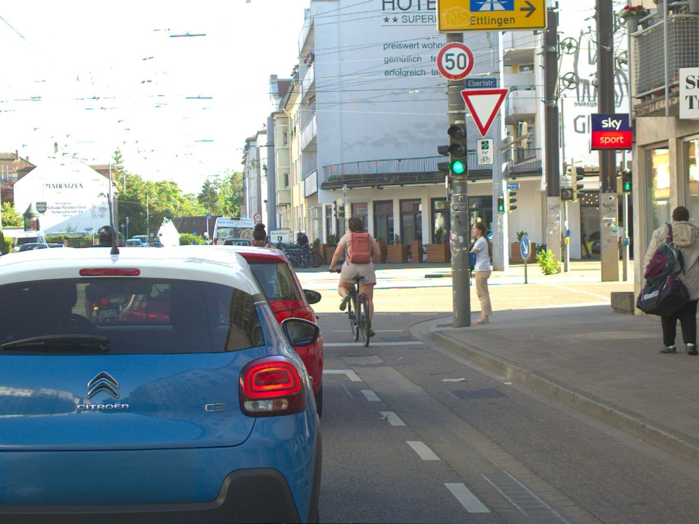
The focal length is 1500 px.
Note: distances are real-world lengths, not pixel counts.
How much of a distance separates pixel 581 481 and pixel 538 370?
6049 millimetres

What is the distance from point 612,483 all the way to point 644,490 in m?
0.27

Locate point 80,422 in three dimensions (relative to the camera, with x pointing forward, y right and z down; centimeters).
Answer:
(557, -100, 60)

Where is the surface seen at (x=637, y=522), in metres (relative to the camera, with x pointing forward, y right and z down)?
(8.11, 1.55, 1.39)

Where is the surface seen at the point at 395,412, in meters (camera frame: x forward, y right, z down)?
(13.26, 0.40, 1.33)

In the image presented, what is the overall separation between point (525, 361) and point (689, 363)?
1975 millimetres

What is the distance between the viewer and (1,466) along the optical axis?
5500mm

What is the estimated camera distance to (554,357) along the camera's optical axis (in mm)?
17035

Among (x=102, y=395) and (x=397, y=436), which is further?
(x=397, y=436)

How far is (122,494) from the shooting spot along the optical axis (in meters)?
5.52

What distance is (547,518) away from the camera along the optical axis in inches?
330

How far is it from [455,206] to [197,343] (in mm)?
64988

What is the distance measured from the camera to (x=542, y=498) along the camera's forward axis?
903 centimetres

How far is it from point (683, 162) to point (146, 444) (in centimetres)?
1680

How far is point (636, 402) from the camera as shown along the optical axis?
41.1 ft

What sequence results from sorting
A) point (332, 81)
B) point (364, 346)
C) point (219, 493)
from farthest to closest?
1. point (332, 81)
2. point (364, 346)
3. point (219, 493)

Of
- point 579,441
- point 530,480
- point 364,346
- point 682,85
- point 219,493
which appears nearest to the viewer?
point 219,493

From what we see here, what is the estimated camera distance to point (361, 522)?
8156 millimetres

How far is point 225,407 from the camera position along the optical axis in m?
5.66

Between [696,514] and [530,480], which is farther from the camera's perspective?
[530,480]

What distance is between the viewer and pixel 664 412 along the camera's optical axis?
11.7 meters

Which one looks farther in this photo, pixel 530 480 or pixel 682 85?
pixel 682 85

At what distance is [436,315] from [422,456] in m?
16.9
